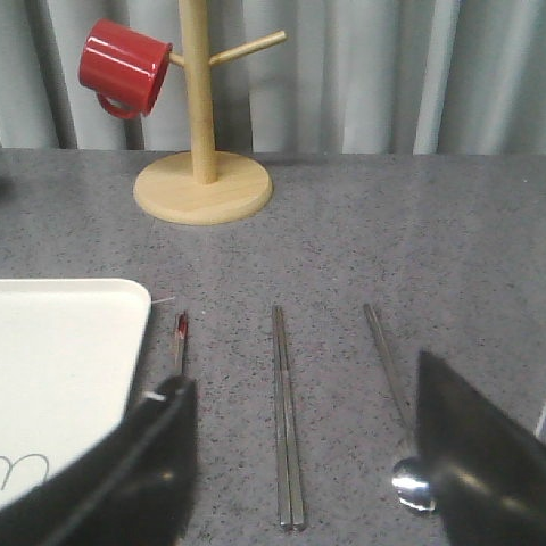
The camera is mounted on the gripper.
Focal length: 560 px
The arm's lateral step to align the jaws with the spoon located at (412, 488) is 2.5 inches to the right.
Measured in the wrist cam image, the spoon located at (412, 488)'s vertical distance from the end effector's aim line is 6.9 inches down.
The remaining forward travel before the fingers are even with the spoon located at (412, 488) is 6.7 inches.
